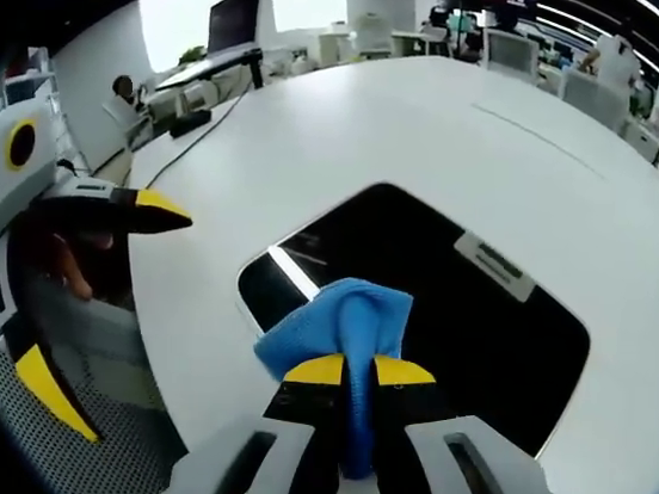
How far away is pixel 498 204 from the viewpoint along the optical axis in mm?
197

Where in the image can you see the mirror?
[453,310]

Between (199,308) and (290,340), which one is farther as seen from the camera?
(199,308)

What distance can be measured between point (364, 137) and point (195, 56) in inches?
100.96

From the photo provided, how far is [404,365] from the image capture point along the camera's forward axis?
0.302ft

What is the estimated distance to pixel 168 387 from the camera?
13.0 cm

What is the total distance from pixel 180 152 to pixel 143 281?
27.2 cm

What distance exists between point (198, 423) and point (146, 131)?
224.8cm

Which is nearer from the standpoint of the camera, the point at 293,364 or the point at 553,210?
the point at 293,364

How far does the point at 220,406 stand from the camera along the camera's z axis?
0.401 ft

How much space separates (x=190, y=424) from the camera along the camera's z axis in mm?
113

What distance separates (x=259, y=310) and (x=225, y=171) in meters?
0.20

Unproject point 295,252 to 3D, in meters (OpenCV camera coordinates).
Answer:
(-0.025, 0.004, 0.184)

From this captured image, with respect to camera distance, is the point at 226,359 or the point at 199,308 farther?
the point at 199,308

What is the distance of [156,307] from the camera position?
0.17 metres

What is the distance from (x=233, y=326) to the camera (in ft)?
0.52

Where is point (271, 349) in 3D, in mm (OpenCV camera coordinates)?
(-32, 56, 127)

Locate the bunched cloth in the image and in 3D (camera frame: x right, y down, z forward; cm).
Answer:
(338,325), at (0.4, 3.9, 12.0)

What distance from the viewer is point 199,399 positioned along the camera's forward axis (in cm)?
12.5
